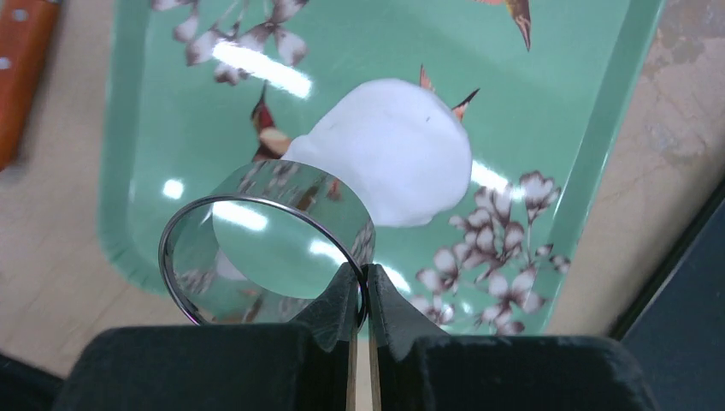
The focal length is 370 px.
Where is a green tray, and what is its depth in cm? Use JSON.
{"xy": [547, 107], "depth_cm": 24.6}
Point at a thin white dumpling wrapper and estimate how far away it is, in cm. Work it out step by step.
Pixel: (388, 143)
Edge pixels: (333, 107), (460, 199)
Size in the image = sqrt((460 - 333)**2 + (199 - 107)**2) = 157 px
True size ~ 10.4 cm
Distance from the camera = focal length * true size / size in the image = 370 * 10.4 / 157 = 24.5 cm
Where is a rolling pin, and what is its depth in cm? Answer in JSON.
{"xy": [21, 36], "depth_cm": 22.0}
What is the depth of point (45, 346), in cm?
27.6
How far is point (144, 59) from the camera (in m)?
0.235
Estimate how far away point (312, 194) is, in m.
0.139
